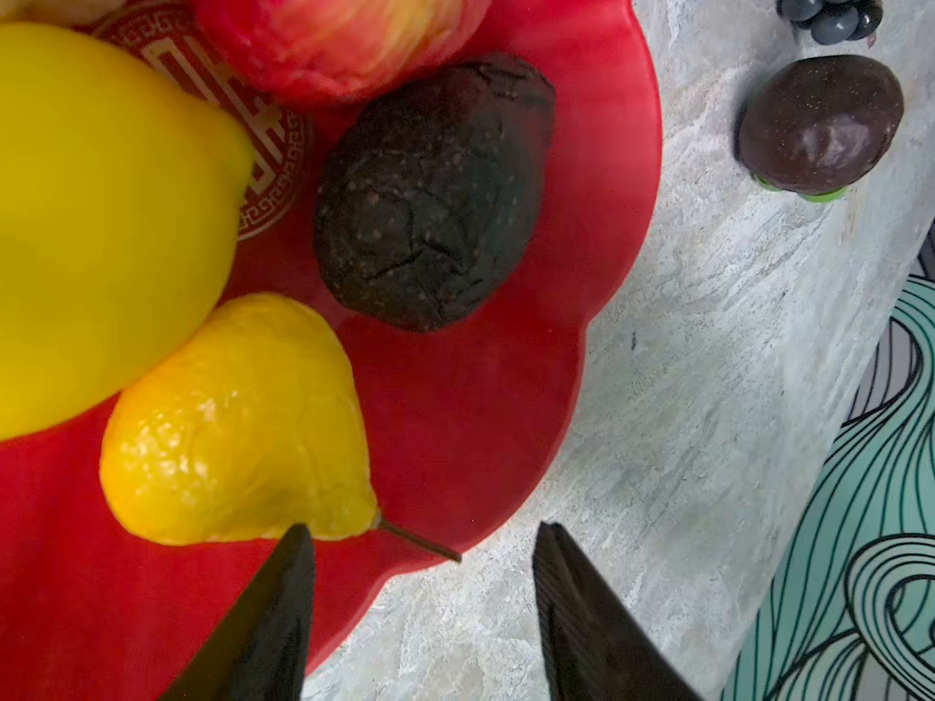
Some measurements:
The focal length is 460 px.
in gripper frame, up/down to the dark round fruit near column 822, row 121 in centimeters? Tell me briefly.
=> Move 5.8 cm up.
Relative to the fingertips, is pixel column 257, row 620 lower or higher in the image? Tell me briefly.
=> Pixel column 257, row 620 is lower in the image.
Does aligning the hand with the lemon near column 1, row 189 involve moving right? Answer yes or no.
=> no
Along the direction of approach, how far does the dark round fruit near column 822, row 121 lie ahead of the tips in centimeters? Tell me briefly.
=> Roughly 15.3 cm.
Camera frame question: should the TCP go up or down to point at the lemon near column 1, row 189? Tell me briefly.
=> Needs to go up.
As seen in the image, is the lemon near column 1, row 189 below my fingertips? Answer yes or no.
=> No.
